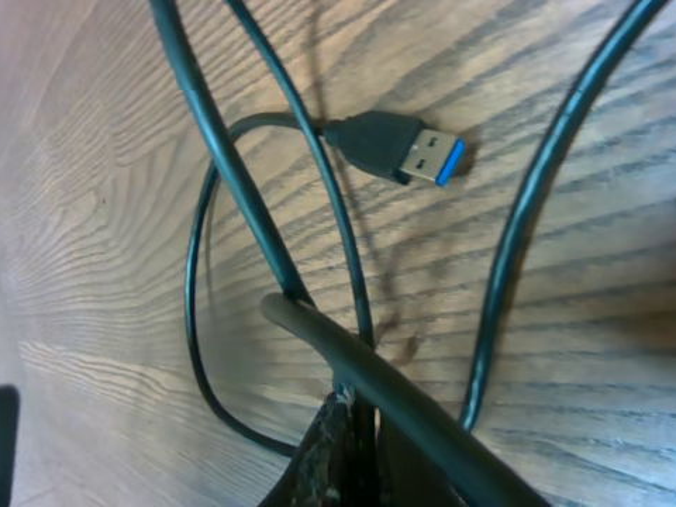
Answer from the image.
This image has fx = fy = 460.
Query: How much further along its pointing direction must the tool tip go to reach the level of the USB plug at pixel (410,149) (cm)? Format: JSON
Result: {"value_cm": 4.4}
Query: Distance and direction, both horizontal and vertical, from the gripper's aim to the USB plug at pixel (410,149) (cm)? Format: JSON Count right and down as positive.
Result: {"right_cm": 0.9, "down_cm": -4.6}
